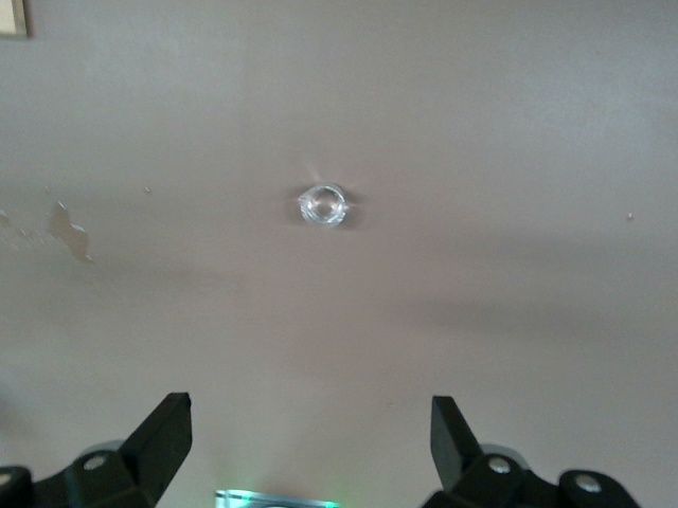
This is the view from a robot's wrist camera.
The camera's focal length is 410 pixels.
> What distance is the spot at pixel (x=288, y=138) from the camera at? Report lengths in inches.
Roughly 19.1 in
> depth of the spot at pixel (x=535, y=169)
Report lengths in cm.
Roughly 48.5 cm
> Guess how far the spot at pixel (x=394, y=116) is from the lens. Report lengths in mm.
Roughly 474 mm
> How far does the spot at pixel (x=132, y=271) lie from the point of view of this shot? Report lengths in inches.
Roughly 21.4 in
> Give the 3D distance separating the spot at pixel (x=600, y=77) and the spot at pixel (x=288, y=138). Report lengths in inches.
Roughly 14.1 in
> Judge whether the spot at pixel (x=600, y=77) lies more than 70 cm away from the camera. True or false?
False
